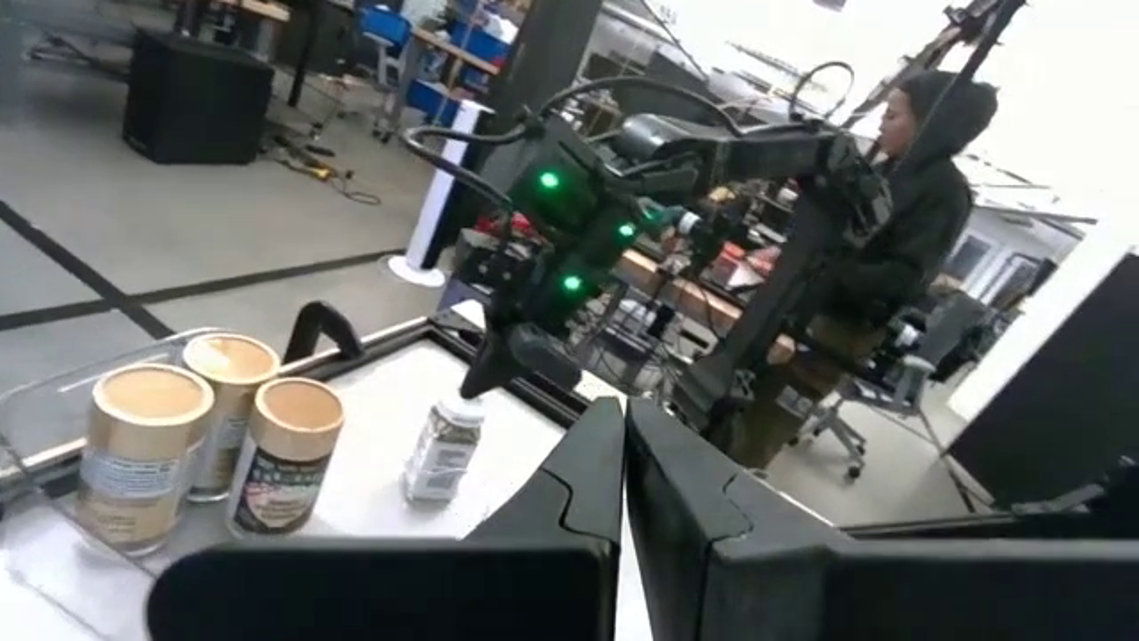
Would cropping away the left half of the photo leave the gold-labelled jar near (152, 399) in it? no
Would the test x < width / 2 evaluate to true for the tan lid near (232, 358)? yes
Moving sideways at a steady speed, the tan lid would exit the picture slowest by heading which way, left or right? right
